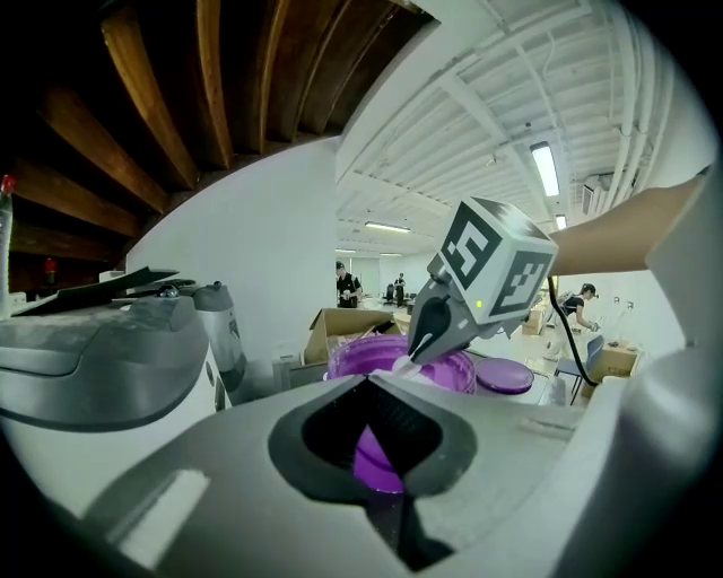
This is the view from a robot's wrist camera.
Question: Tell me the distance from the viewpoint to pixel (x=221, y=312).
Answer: About 0.682 meters from the camera.

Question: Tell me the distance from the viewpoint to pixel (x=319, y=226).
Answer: About 1.396 meters from the camera.

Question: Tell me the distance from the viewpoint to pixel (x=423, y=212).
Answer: About 3.267 meters from the camera.

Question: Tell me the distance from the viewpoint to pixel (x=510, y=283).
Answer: About 0.089 meters from the camera.

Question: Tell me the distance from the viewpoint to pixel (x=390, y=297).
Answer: About 5.556 meters from the camera.

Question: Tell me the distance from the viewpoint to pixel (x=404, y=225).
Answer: About 3.855 meters from the camera.

